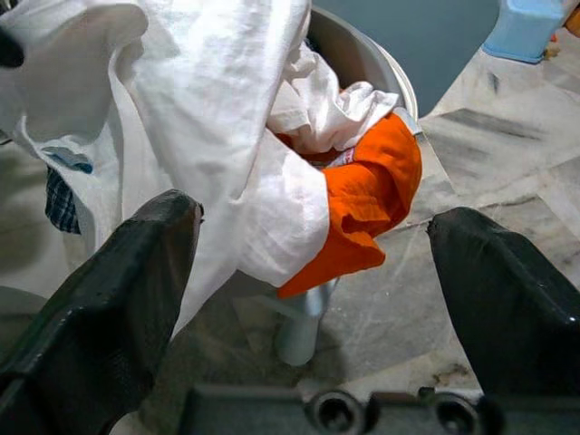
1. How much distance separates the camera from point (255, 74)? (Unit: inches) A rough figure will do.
11 in
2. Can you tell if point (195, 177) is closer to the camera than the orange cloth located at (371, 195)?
yep
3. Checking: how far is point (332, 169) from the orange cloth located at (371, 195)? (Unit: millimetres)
38 mm
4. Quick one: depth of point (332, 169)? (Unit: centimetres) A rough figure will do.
30 cm
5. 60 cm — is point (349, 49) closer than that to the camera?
yep
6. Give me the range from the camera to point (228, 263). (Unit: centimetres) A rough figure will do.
26 cm
